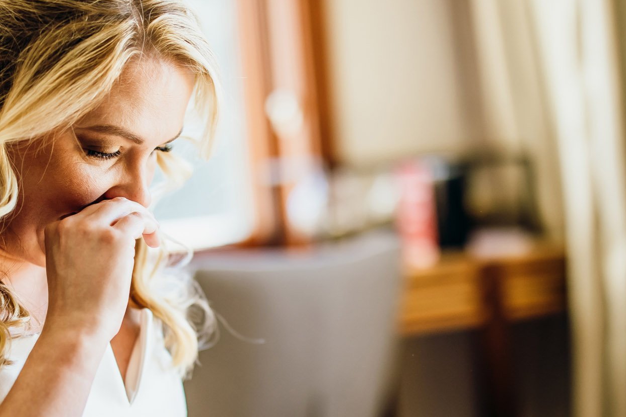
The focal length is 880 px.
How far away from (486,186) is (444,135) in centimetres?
22

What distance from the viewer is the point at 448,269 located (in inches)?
71.7

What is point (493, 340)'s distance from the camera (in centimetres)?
188

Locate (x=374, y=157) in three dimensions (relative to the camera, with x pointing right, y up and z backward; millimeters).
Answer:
(159, 130, -2255)

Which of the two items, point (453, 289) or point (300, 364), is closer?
point (300, 364)

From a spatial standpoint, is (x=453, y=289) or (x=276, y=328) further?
(x=453, y=289)

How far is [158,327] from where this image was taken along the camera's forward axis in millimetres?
901

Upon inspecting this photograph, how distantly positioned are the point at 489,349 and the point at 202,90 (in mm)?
1211

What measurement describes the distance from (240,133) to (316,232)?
1.05 feet

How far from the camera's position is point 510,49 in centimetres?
210

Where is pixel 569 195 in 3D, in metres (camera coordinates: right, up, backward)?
(0.54, 0.03, -1.83)

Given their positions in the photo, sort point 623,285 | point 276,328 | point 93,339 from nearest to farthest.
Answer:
1. point 93,339
2. point 276,328
3. point 623,285

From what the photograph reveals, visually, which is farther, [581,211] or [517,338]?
[517,338]

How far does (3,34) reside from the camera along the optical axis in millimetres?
725

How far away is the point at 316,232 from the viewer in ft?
6.96

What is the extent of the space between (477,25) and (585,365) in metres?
0.87

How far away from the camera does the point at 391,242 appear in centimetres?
163

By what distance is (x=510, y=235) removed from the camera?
2.01 metres

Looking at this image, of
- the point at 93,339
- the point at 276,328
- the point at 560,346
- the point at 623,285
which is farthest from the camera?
the point at 560,346

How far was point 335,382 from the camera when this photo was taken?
1.52 metres

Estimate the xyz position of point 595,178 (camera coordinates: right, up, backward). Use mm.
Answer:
(578, 60, -1795)

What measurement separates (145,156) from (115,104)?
57 millimetres

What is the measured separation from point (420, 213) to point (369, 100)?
381 millimetres
